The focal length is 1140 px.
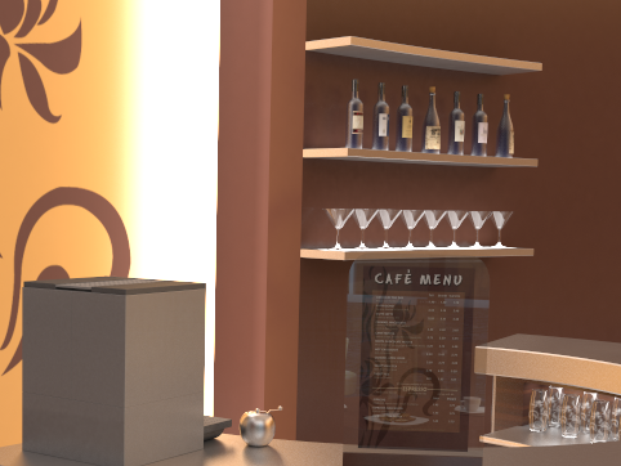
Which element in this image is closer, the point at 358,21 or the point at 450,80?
the point at 358,21

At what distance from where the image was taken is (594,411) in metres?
3.83

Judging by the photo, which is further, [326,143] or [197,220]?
[197,220]

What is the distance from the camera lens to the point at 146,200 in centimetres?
519

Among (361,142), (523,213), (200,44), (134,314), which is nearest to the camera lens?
(134,314)

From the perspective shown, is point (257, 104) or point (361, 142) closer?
point (361, 142)

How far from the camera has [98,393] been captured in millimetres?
2118

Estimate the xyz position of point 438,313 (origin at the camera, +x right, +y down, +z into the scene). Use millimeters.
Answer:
(235, 149, 2125)

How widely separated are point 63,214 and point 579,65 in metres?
2.81

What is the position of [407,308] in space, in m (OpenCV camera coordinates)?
(0.18, 0.14, 2.12)

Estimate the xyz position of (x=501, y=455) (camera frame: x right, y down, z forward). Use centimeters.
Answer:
(39, 45, 234)

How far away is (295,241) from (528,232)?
1516mm

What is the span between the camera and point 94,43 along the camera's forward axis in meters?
4.90

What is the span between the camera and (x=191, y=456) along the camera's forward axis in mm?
2225

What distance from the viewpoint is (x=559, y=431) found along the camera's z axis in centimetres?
406

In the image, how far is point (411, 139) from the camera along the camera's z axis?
513 centimetres

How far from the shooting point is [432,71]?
5.43 m

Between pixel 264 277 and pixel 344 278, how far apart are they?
0.95 meters

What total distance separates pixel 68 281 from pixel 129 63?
9.74ft

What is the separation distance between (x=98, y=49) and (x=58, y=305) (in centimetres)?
294

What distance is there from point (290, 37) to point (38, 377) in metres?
2.97

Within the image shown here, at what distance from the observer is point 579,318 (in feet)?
20.0

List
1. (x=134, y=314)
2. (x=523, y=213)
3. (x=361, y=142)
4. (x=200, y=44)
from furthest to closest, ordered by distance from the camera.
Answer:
(x=523, y=213), (x=200, y=44), (x=361, y=142), (x=134, y=314)
